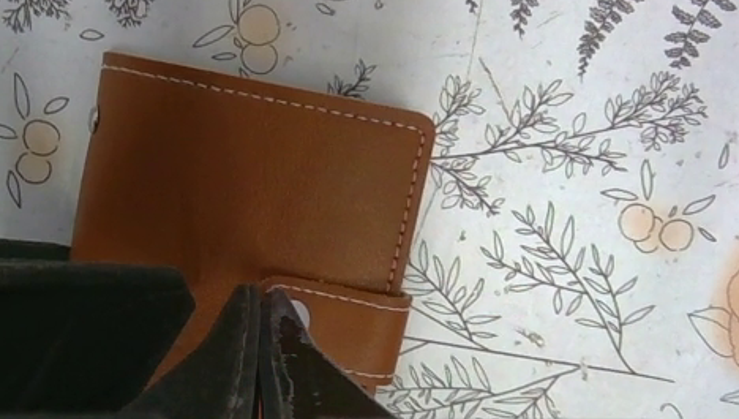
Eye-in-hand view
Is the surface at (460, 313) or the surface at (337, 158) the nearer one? the surface at (337, 158)
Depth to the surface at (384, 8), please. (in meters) about 0.166 meters
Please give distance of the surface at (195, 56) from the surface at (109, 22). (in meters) about 0.022 meters
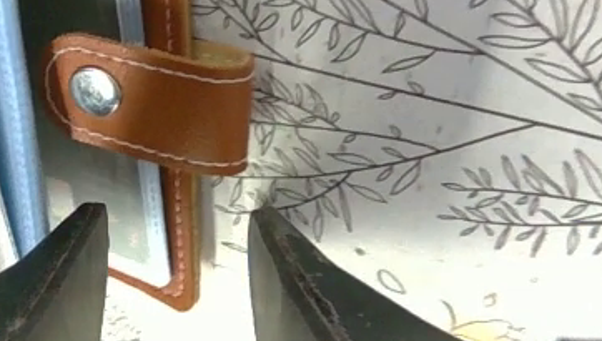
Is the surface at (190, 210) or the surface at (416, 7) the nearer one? the surface at (416, 7)
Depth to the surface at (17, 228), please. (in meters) about 0.136 meters
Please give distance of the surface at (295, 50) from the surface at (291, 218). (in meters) about 0.037 meters
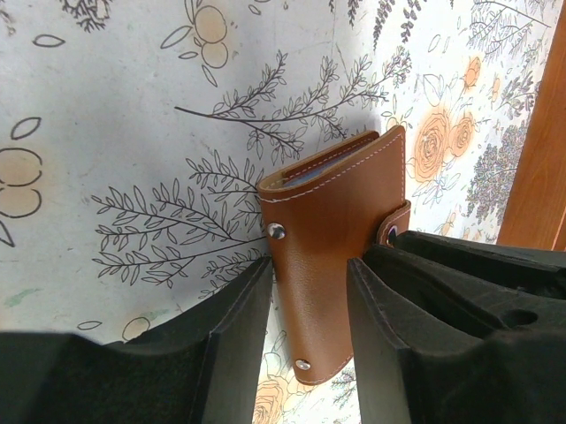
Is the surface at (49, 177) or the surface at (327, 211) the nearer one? the surface at (49, 177)
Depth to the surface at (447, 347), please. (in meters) about 0.064 meters
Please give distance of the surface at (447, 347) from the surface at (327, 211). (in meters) about 0.082 meters
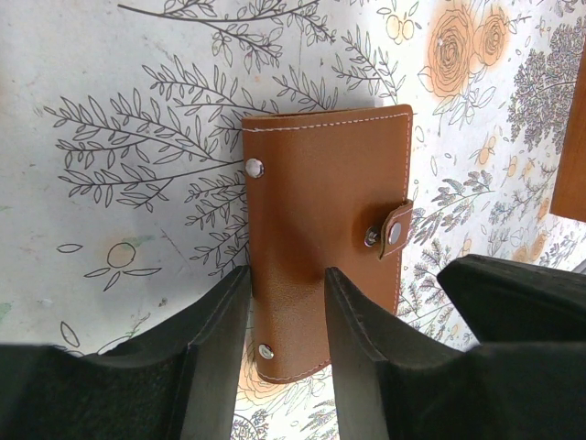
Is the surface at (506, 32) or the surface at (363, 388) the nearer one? the surface at (363, 388)
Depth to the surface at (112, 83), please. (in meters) about 0.106 meters
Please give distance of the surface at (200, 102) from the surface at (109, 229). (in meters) about 0.048 meters
